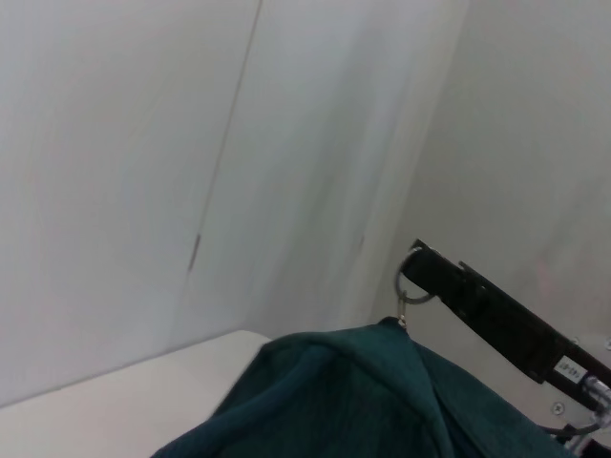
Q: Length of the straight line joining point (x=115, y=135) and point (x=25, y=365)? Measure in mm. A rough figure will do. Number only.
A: 208
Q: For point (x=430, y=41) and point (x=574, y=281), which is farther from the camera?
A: point (x=574, y=281)
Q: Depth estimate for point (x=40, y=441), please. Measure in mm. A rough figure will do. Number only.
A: 455
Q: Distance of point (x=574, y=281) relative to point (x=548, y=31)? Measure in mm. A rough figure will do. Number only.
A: 702
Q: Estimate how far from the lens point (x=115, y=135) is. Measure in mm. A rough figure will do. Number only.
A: 498
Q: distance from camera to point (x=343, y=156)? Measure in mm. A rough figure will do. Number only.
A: 1067
